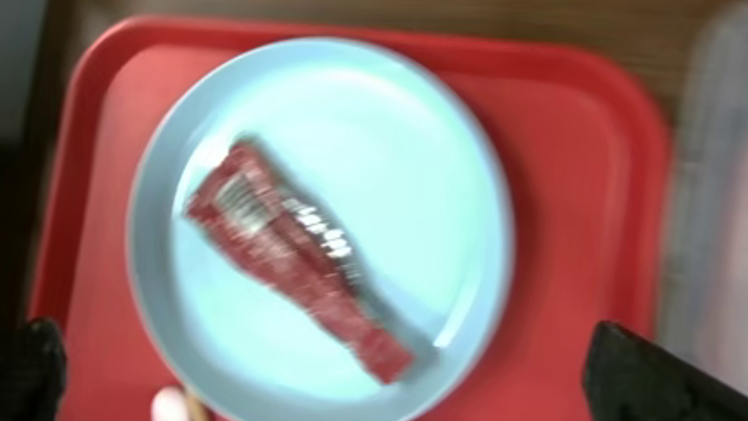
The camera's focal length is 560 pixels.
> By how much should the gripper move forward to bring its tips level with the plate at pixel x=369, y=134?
17.4 cm
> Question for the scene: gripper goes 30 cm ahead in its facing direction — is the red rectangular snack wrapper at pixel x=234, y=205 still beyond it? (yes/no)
no
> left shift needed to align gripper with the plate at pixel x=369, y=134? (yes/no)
no
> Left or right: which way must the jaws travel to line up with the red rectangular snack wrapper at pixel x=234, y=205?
left
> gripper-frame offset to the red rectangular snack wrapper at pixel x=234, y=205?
left by 4.5 cm, then down by 7.4 cm, then forward by 16.9 cm
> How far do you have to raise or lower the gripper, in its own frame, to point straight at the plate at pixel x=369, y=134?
down by 3.7 cm
